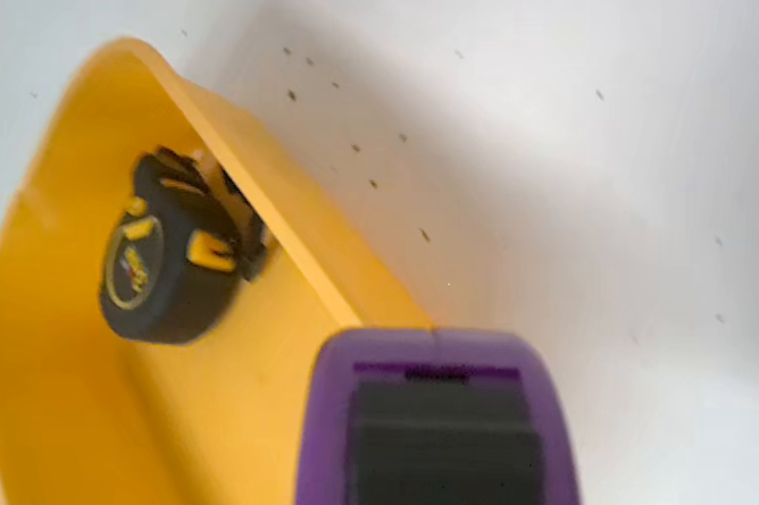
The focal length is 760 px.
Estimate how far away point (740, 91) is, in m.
0.206
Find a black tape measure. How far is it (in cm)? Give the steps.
Pixel: (181, 259)
Endpoints: (112, 231), (250, 278)
Apparent span = √((250 − 112)² + (278 − 231)²) = 146 px
Actual span ≈ 6.3 cm
Distance from the camera = focal length × actual span / apparent span = 760 × 6.3 / 146 = 32.8 cm
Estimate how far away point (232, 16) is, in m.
0.369
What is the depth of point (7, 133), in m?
0.512
